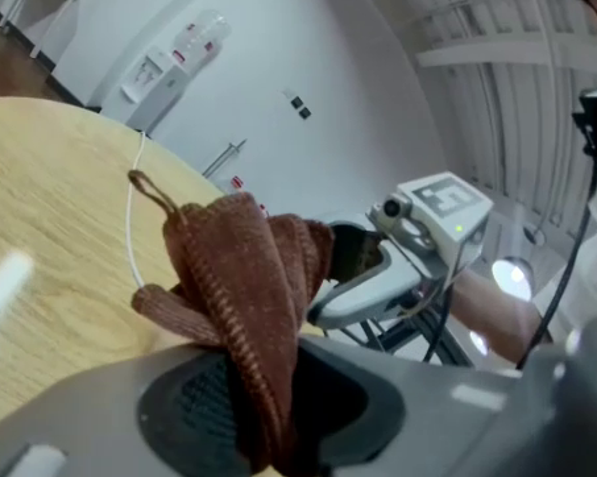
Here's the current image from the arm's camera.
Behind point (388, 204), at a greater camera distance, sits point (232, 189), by 1.40 m.
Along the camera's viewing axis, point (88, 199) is 0.11 m out.
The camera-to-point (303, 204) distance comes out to 2.01 m.
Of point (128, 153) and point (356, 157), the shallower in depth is point (128, 153).
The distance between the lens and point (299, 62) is 1.33 m.
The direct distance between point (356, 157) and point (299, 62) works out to 1.01 m.
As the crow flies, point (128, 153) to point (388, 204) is 0.32 m.
